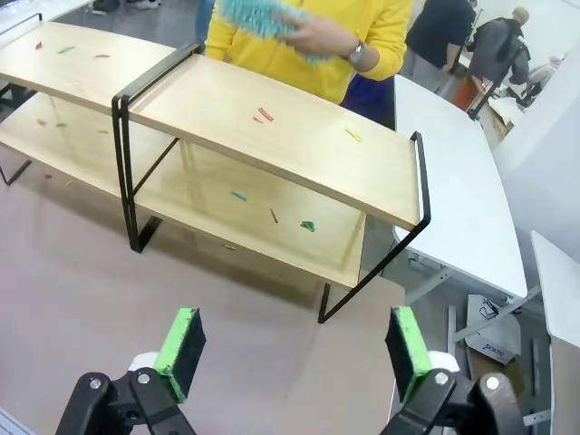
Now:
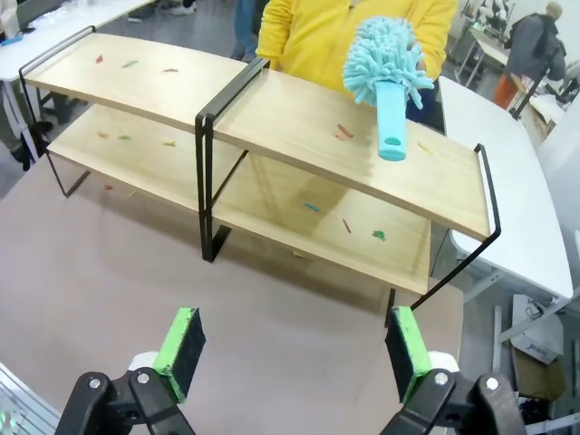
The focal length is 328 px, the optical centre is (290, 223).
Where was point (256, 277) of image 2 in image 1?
[185, 269]
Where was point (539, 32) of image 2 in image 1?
[504, 35]
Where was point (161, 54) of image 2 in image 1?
[97, 41]
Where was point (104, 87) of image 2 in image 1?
[37, 72]
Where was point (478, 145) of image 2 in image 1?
[415, 133]
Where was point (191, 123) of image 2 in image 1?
[108, 105]
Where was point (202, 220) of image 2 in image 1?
[125, 207]
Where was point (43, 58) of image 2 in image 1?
out of view
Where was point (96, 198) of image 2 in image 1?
[36, 187]
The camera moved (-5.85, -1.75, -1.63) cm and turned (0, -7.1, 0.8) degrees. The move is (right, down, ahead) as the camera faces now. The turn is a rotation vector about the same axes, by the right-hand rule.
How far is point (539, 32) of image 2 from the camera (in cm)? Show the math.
In image 1: (504, 35)
Lens distortion: too large to triangulate
Depth ~ 182.6 cm
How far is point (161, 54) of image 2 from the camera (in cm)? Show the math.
In image 1: (97, 41)
Lens distortion: too large to triangulate
Depth ~ 49.0 cm
